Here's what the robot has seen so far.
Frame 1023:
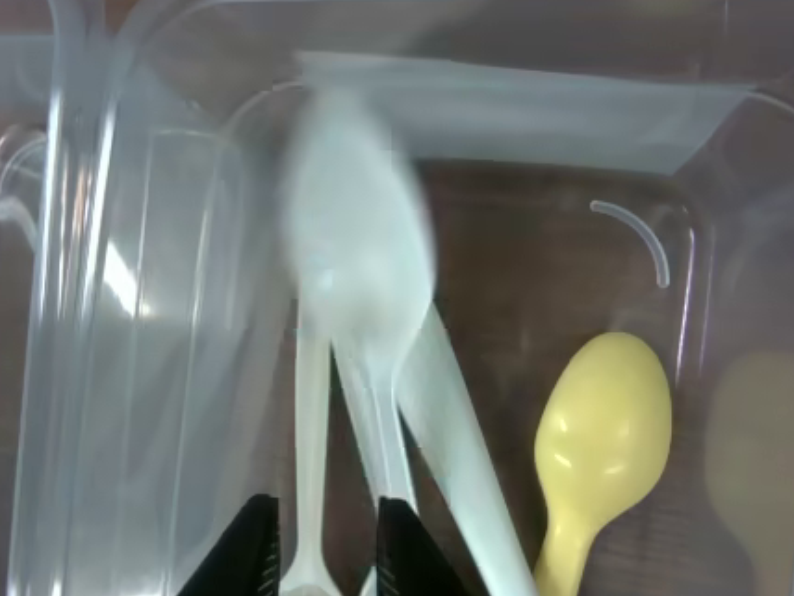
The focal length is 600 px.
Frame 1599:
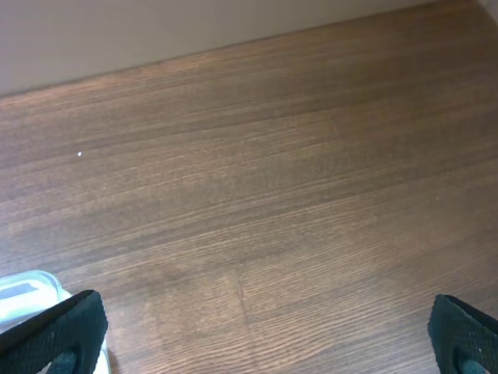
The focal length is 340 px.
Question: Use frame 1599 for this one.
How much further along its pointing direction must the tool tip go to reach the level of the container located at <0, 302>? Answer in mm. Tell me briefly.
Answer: Around 117 millimetres forward.

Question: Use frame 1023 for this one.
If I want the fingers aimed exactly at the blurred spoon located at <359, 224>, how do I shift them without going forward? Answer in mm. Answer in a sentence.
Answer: 9 millimetres to the right and 19 millimetres up should do it.

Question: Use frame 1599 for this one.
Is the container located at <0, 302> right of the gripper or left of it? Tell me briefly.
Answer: From what I can see, left.

